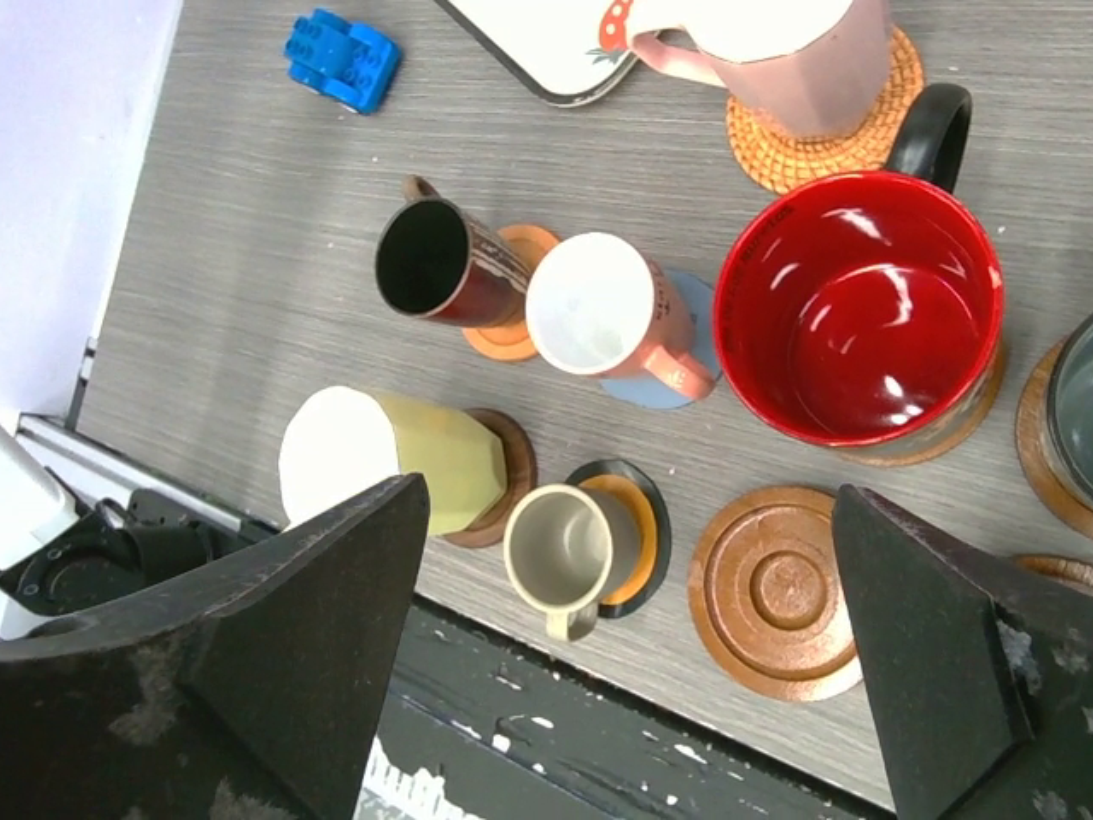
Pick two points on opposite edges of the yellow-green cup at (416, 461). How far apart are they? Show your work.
Actual span ~ 12.2 cm
Edges: (281, 453), (504, 467)
Span in pixels = sqrt((504 - 281)**2 + (467 - 453)**2) = 223 px
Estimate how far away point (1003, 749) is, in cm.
8.0
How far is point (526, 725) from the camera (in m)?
0.45
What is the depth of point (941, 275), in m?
0.34
